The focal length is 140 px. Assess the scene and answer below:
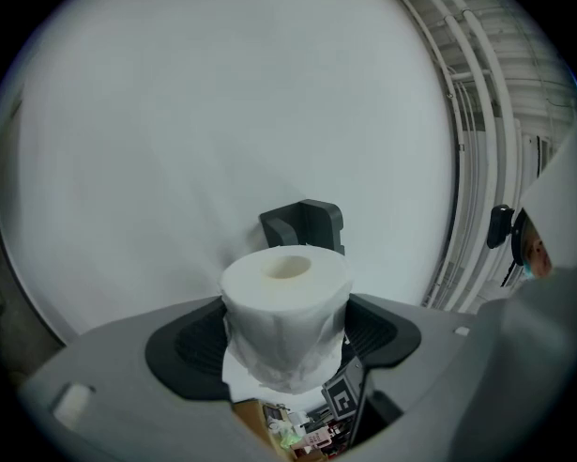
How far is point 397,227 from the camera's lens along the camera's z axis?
40.9 centimetres

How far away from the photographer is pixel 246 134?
0.196 metres

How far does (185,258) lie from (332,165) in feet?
1.082

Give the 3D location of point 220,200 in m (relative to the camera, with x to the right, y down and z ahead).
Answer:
(-0.111, -0.049, 0.215)

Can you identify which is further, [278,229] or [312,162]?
[312,162]

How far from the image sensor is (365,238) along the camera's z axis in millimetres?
360

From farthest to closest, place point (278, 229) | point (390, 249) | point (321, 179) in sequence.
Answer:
point (390, 249), point (321, 179), point (278, 229)

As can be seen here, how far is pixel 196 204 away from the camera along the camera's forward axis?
20.3 centimetres

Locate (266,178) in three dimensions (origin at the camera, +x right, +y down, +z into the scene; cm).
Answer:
(-3.7, -8.8, 23.0)

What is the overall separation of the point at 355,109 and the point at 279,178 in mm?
241

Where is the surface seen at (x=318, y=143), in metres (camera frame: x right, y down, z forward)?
(0.056, -0.166, 0.239)

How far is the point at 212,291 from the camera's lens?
25.5 centimetres

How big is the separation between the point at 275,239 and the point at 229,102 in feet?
0.758

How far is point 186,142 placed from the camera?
0.553ft

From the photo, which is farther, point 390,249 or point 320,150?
point 390,249

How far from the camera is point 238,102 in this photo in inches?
6.83

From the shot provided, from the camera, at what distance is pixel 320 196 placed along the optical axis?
274 millimetres

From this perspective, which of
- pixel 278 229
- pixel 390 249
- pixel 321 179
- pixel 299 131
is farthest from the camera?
pixel 390 249

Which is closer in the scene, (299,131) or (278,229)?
(278,229)

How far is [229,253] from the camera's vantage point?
0.805ft

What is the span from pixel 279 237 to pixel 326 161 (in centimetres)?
18.1

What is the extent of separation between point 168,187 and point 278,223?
0.185m

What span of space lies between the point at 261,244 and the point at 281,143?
0.606 ft
